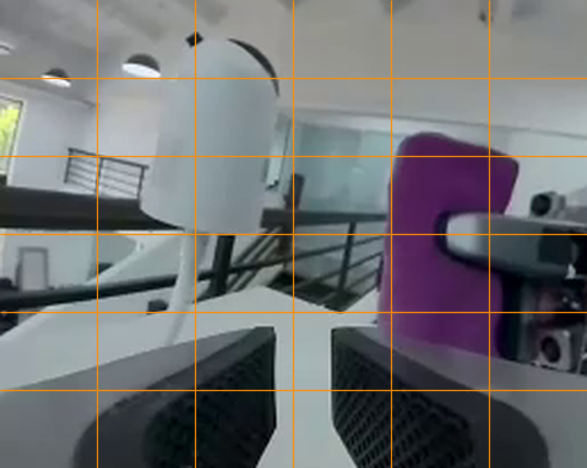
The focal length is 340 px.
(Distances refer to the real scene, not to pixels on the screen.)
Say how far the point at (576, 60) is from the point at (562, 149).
1.11 meters
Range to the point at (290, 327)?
0.98 meters
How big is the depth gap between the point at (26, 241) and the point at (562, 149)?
4.32 meters
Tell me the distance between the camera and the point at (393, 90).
4.14 meters
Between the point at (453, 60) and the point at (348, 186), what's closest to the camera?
The point at (453, 60)
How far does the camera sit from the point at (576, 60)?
2.95 meters
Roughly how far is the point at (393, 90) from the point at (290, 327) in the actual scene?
4.04 meters
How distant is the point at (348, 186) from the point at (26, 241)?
7.77 meters
